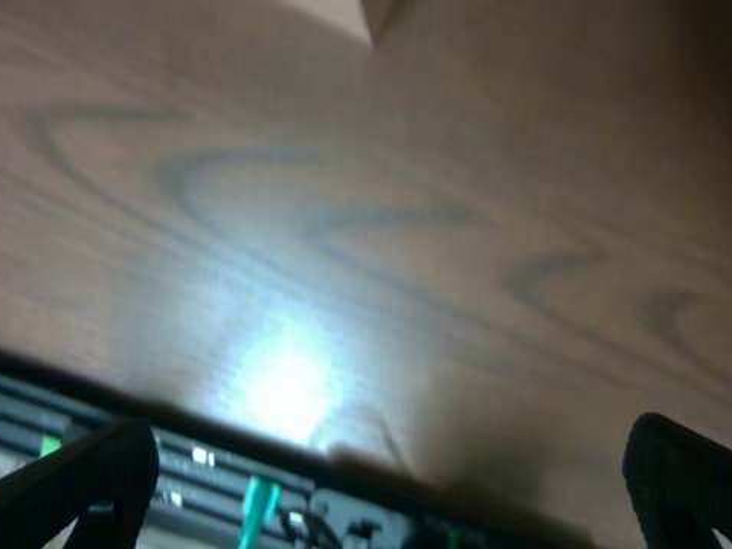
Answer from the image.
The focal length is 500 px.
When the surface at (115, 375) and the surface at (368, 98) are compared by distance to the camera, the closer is the surface at (368, 98).
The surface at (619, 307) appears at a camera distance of 0.317 m.
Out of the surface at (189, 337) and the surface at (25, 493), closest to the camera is the surface at (25, 493).
